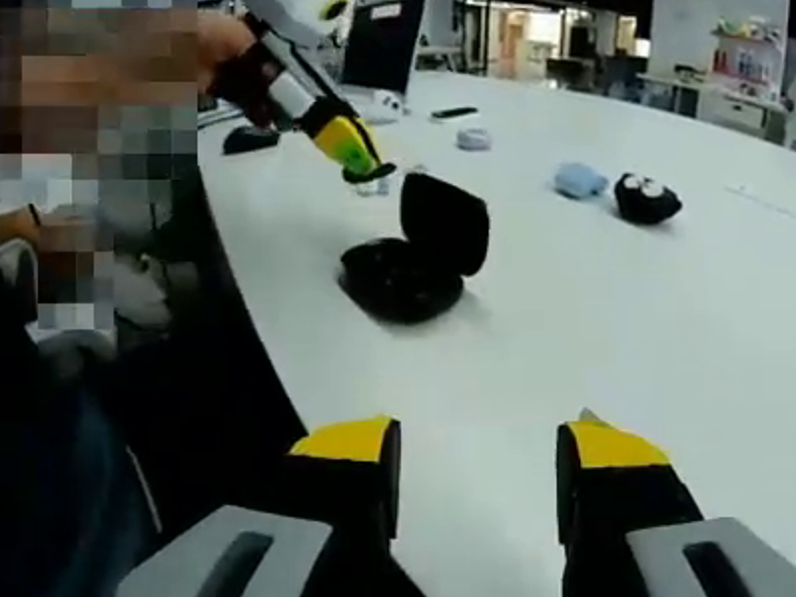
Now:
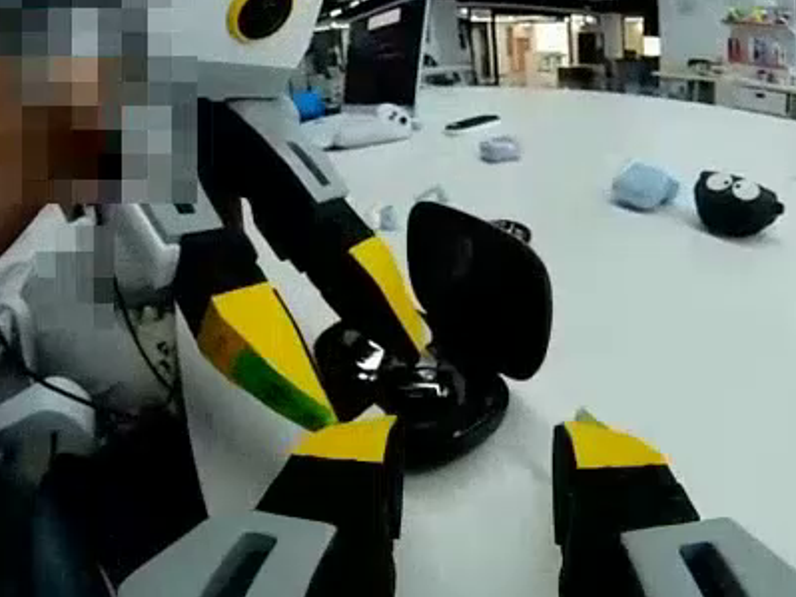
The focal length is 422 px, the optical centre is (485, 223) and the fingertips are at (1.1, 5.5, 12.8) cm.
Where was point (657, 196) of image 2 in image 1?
[587, 188]
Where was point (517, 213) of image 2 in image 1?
[480, 191]
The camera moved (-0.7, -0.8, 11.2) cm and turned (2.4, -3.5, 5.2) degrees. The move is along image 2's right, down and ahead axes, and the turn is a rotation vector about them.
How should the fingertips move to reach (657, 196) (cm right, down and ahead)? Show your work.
Same point in image 1: (587, 188)
Lens distortion: too large to triangulate
Estimated depth ≈ 32.3 cm
Right of the camera ≈ 14.0 cm
Down from the camera ≈ -2.2 cm
From the fingertips = (right, down, depth) - fingertips = (14.0, -2.2, 32.3) - (1.1, 5.5, 12.8) = (12.9, -7.7, 19.5) cm
If I closed now, would that point be between the fingertips? no
